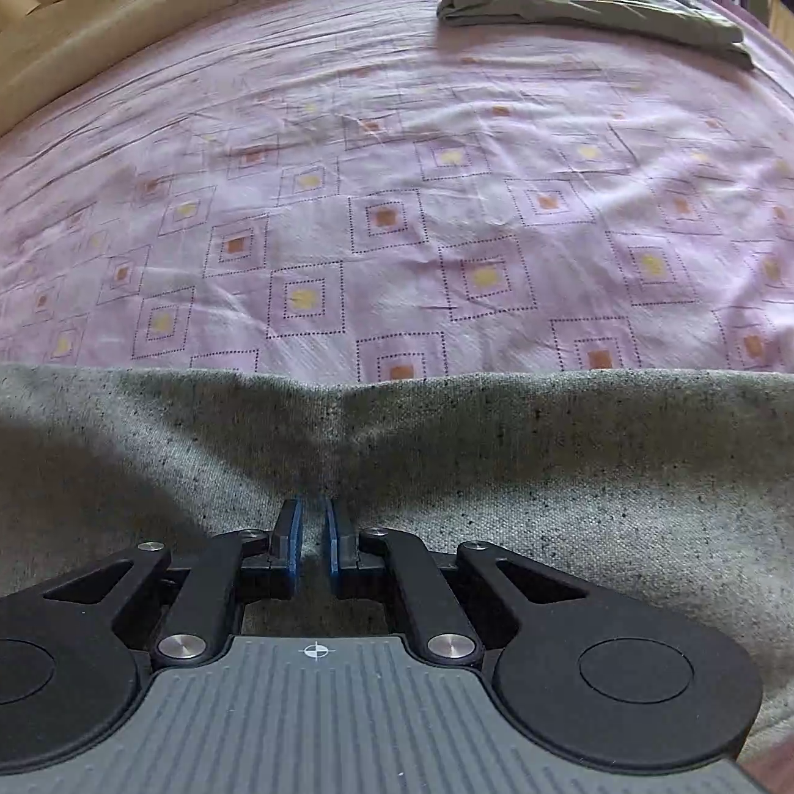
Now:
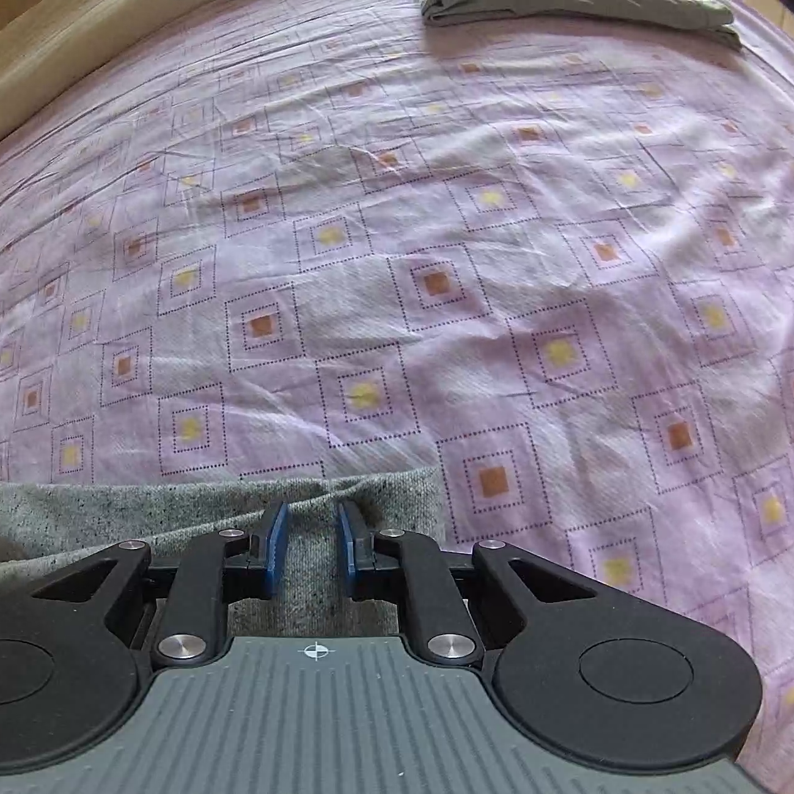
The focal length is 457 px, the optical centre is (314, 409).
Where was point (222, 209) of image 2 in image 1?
[229, 159]
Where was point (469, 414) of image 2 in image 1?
[390, 321]
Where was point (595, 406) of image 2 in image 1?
[511, 322]
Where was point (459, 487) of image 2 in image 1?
[370, 376]
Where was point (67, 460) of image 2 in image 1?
[59, 348]
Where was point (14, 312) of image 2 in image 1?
[44, 234]
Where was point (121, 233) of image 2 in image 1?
[143, 175]
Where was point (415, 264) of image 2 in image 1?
[371, 203]
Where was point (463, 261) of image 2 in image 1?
[412, 202]
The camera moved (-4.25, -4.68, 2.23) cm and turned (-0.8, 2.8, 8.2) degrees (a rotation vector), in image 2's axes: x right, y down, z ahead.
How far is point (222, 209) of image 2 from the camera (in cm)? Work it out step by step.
Same point in image 1: (229, 159)
Lens distortion: too large to triangulate
Depth ≈ 25.1 cm
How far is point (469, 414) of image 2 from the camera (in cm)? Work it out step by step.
Same point in image 1: (390, 321)
Lens distortion: small
With the camera's turn undone = (390, 321) rotated by (0.8, -2.8, -8.2) degrees = (354, 307)
Shift in x = 354 - 469 = -115 px
Pixels from centre = 354 - 314 = 40 px
Depth = (focal length × move right - pixels from centre × move ahead) / shift = (457 × (-4.25) - 40 × 2.23) / (-115) = (-1942.25 - 89.2) / (-115) = -2031.45 / (-115) = 17.7 cm
